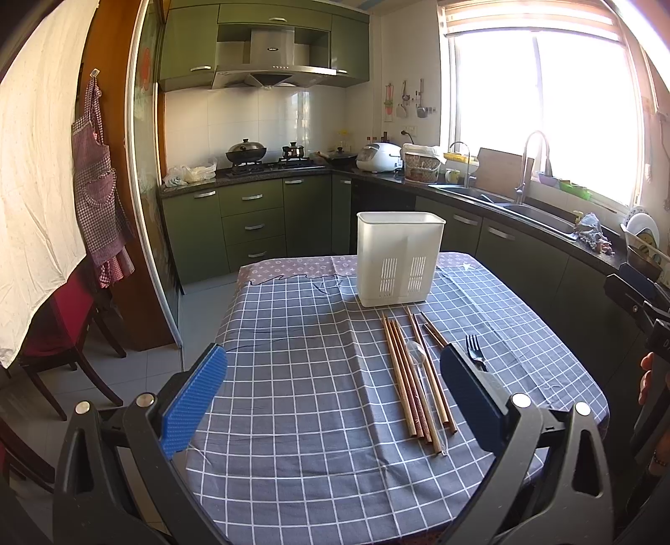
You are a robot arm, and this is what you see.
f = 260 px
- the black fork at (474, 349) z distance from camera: 35 centimetres
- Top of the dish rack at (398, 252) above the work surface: 16 centimetres
